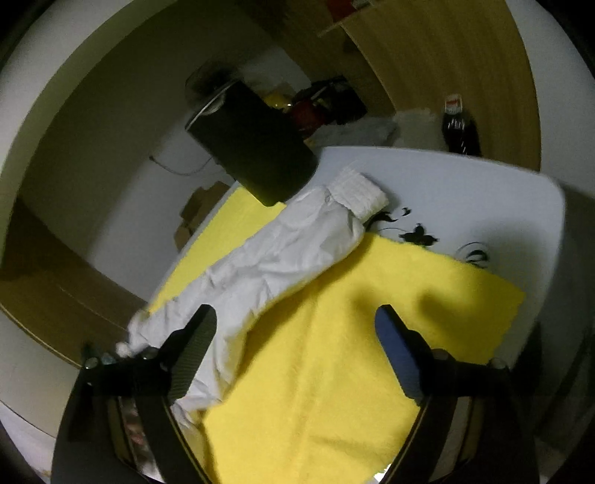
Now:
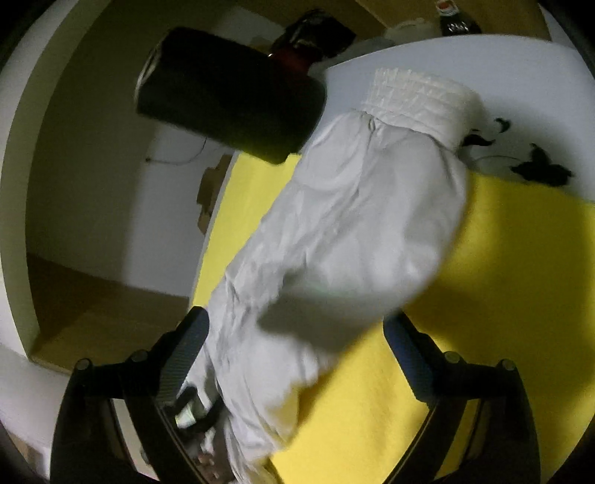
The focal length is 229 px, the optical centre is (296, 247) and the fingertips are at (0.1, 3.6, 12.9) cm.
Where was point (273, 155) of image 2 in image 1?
[267, 198]
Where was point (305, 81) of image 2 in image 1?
[308, 152]
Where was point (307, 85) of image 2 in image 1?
[308, 156]
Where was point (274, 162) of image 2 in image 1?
[266, 204]
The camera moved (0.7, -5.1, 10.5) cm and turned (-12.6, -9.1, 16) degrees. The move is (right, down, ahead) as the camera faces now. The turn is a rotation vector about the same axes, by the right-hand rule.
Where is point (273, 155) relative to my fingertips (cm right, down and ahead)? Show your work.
Same point in image 1: (267, 198)
Lens distortion: small
Without the rotation = (267, 198) rotated by (12.6, 9.1, -16) degrees = (282, 149)
Shift in x = 282 - 273 = 9 px, too small to triangulate
Depth by eye ≈ 28.4 cm
Right of the camera ≈ -3.0 cm
Down from the camera ≈ -12.2 cm
From the fingertips = (right, down, depth) - fingertips = (-3.0, -12.2, 28.4) - (0.1, 3.6, 12.9) = (-3.1, -15.8, 15.5) cm
Between the fingers? no
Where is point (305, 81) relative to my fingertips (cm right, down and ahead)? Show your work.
Same point in image 1: (308, 152)
Lens distortion: too large to triangulate
Depth by eye ≈ 22.6 cm
Right of the camera ≈ 1.1 cm
Down from the camera ≈ -20.2 cm
From the fingertips = (right, down, depth) - fingertips = (1.1, -20.2, 22.6) - (0.1, 3.6, 12.9) = (1.0, -23.8, 9.7) cm
Between the fingers? no
